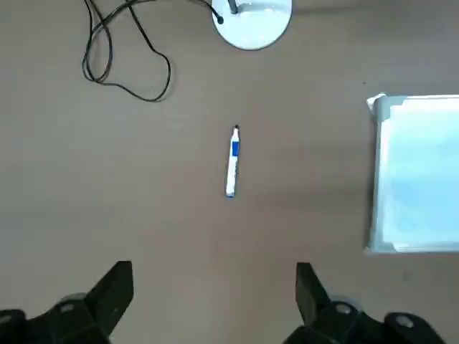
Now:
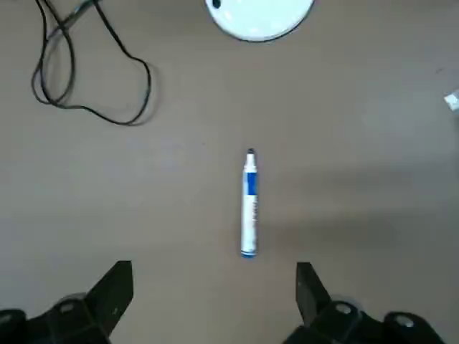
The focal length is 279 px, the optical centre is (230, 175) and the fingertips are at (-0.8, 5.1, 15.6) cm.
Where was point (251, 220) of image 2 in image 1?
[233, 173]
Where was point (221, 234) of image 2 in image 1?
[212, 182]
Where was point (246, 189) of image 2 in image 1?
[231, 152]
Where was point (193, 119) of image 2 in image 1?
[199, 101]
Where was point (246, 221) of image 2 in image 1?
[229, 174]
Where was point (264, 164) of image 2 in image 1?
[245, 136]
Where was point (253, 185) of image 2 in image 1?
[236, 150]
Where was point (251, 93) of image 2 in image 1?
[240, 86]
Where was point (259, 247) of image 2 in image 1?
[237, 192]
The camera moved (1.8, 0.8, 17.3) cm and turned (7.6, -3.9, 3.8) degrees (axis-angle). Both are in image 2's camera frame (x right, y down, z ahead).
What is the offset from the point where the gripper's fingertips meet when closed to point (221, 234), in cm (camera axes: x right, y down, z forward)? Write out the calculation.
Same point in image 1: (212, 182)
Lens distortion: small, but the parallax is too slight for a reliable depth
Estimated depth ~ 36.1 cm
Right of the camera = (x - centre x) * depth / focal length = (221 - 230) * 36.1 / 279 = -1.2 cm
Down from the camera = (y - centre y) * depth / focal length = (234 - 175) * 36.1 / 279 = 7.6 cm
From the fingertips = (right, down, depth) - fingertips = (-1.2, 7.6, 36.1) - (-0.8, 5.1, 15.6) = (-0.4, 2.5, 20.5) cm
Between the fingers? no
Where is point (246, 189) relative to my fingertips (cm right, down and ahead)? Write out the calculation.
Same point in image 1: (231, 152)
Lens distortion: small
Without the rotation = (231, 152) rotated by (-7.6, 3.9, -3.8) degrees = (250, 188)
Shift in x = 250 - 246 = 4 px, too small to triangulate
Estimated depth ~ 34.9 cm
Right of the camera = (x - centre x) * depth / focal length = (246 - 230) * 34.9 / 279 = 2.0 cm
Down from the camera = (y - centre y) * depth / focal length = (189 - 175) * 34.9 / 279 = 1.8 cm
From the fingertips = (right, down, depth) - fingertips = (2.0, 1.8, 34.9) - (-0.8, 5.1, 15.6) = (2.8, -3.3, 19.3) cm
Between the fingers? no
